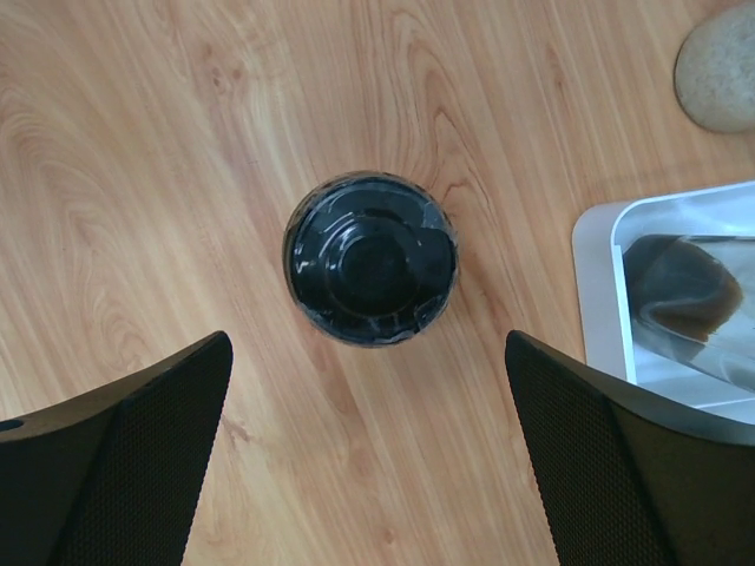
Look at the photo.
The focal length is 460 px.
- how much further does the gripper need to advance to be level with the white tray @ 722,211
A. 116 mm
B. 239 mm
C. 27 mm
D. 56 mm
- A. 116 mm
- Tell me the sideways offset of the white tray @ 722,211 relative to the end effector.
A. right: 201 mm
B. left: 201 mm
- A. right: 201 mm
